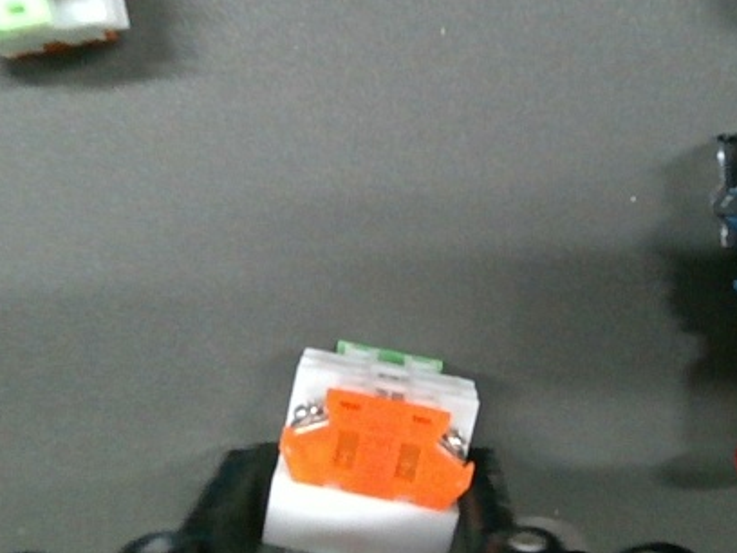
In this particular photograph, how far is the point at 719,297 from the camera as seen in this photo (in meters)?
0.153

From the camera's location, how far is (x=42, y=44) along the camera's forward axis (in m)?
0.133

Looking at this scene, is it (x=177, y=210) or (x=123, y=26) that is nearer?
(x=123, y=26)

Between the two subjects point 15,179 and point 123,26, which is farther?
point 15,179

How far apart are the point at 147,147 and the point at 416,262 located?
6.3cm

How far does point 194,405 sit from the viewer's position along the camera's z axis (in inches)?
6.44

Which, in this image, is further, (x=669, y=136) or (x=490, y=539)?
(x=669, y=136)

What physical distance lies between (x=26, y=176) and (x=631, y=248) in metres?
0.132

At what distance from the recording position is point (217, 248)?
6.10 inches

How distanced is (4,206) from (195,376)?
0.055 metres

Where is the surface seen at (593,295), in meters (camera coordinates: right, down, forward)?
(0.050, 0.004, 0.154)

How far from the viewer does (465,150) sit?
148 millimetres

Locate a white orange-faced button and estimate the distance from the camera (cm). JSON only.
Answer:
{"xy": [369, 467], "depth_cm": 13.3}

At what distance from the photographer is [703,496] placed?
164mm

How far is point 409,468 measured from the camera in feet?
0.436

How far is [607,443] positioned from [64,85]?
14.4 cm

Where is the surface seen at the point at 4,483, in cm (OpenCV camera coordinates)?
(-8.5, 4.9, 17.0)

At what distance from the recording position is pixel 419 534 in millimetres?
136
